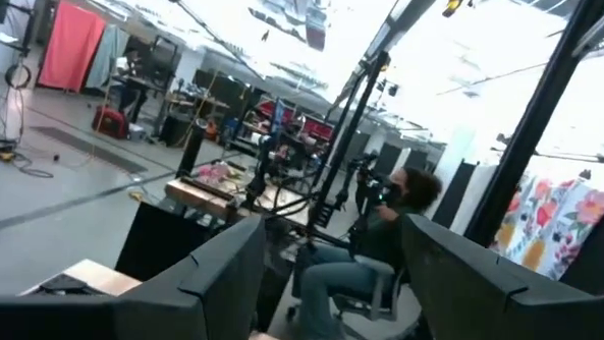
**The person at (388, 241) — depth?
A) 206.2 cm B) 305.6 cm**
A

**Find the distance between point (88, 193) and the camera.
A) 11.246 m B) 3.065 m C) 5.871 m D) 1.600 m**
B

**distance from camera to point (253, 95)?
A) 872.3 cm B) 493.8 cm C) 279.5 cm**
B

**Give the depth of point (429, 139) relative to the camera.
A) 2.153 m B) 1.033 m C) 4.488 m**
C

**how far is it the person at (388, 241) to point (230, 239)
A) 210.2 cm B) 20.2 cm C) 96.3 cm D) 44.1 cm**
A

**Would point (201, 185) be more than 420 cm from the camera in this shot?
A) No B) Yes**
A

